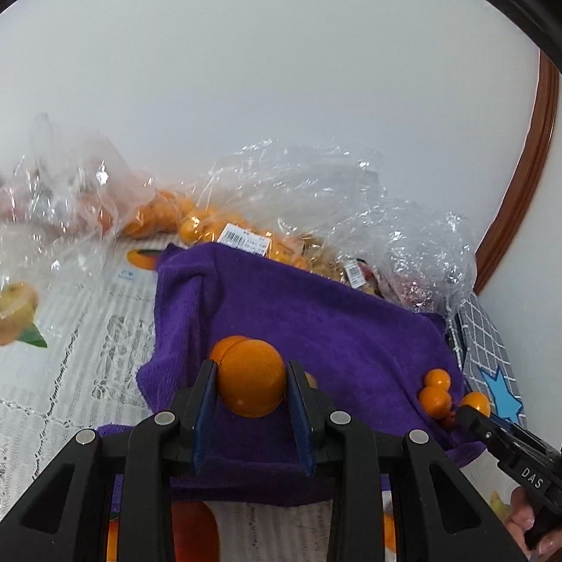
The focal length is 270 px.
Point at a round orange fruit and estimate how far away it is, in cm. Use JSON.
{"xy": [252, 377], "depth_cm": 10.8}
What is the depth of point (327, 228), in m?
0.358
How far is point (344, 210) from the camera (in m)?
0.359
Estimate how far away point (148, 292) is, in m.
0.227
